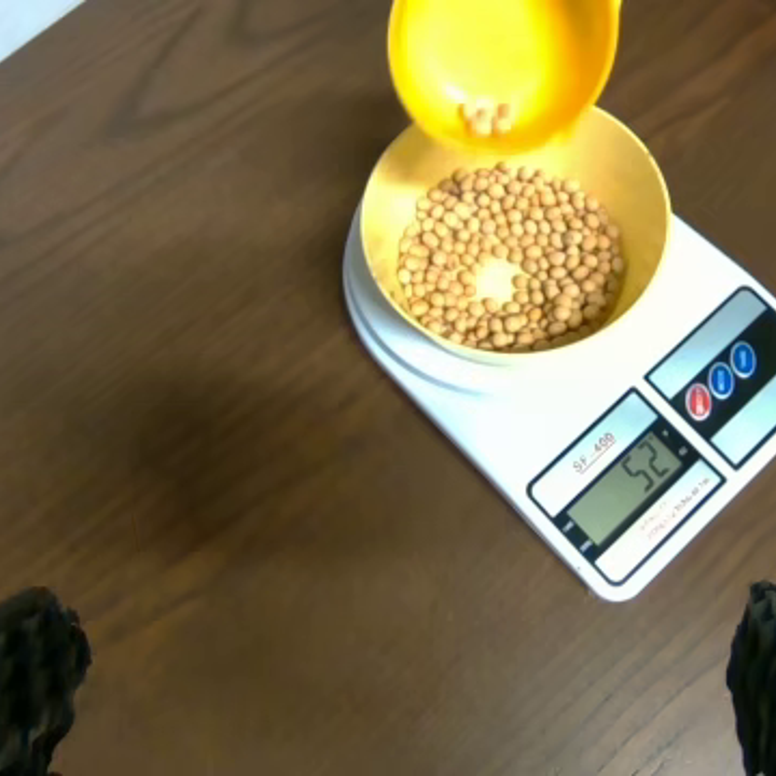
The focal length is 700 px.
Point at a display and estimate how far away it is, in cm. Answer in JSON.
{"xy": [630, 483], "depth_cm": 29.6}
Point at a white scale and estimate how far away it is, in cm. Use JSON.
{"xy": [619, 440], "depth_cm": 30.1}
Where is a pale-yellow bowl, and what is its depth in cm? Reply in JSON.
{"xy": [602, 158], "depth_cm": 29.7}
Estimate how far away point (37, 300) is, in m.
0.376
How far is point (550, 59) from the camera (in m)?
0.211
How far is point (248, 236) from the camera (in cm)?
37.8
